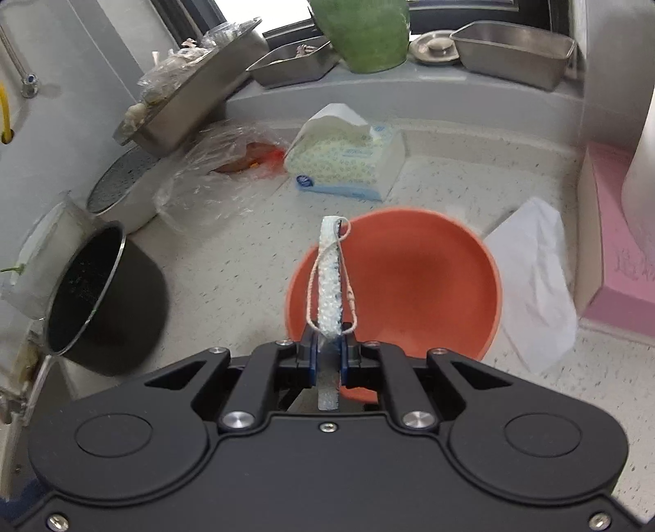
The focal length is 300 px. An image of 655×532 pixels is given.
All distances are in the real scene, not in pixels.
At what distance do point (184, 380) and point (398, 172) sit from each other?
1.106ft

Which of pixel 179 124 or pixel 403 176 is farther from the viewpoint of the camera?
pixel 179 124

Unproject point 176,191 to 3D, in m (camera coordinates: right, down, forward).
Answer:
(-0.222, -0.103, 0.396)

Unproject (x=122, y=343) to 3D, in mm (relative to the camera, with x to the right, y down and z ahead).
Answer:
(-239, 92, 284)

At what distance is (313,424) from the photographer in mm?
56

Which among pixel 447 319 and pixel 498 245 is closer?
pixel 447 319

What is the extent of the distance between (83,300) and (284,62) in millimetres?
470

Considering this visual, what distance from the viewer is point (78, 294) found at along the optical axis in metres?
0.36

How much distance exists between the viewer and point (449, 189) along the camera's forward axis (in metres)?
0.32

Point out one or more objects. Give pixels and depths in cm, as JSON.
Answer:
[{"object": "flat white sponge cloth", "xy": [329, 282], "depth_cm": 12.9}, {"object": "black pot", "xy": [94, 290], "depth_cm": 38.9}, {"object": "bowl", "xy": [409, 286], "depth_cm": 23.6}, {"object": "loose tissue", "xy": [536, 282], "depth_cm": 20.8}]

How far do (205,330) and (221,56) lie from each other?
429 mm

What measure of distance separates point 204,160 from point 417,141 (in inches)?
12.09

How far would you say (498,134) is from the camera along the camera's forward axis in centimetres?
28.6

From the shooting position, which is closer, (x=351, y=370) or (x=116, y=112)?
(x=351, y=370)

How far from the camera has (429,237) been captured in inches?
8.57

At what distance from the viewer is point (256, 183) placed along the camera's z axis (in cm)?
44.0

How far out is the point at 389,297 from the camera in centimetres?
24.2

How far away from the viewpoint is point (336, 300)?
0.12m
